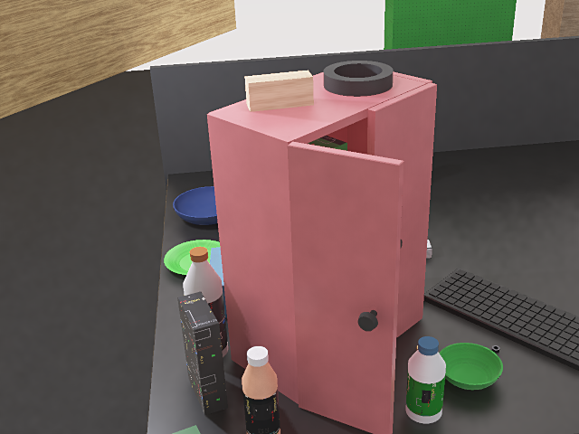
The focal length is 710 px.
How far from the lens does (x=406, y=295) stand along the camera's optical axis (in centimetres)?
126.5

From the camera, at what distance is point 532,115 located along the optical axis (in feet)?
6.56

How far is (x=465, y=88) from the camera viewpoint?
1939 millimetres

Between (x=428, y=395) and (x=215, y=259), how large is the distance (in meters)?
0.52

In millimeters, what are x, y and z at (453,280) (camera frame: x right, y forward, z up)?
(328, 1418, -127)

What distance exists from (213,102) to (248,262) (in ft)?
2.85

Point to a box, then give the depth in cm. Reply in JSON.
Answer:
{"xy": [203, 352], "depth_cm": 108.2}

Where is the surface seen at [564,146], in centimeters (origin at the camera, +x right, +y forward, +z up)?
(78.2, 201.7, 19.9)

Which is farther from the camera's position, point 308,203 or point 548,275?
point 548,275

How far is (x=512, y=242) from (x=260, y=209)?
762 millimetres

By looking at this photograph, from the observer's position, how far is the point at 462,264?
150.0 cm

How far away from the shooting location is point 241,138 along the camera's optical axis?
3.288 feet

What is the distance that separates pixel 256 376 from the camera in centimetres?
102.2

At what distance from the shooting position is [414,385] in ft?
3.54

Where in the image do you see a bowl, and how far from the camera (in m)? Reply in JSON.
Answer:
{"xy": [471, 365], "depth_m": 1.213}

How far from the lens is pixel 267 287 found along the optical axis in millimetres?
1094

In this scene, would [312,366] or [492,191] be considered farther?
[492,191]

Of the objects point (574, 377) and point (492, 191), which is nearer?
point (574, 377)

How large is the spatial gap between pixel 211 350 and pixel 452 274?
58.2 centimetres

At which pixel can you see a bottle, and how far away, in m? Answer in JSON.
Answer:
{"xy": [261, 394], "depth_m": 1.028}
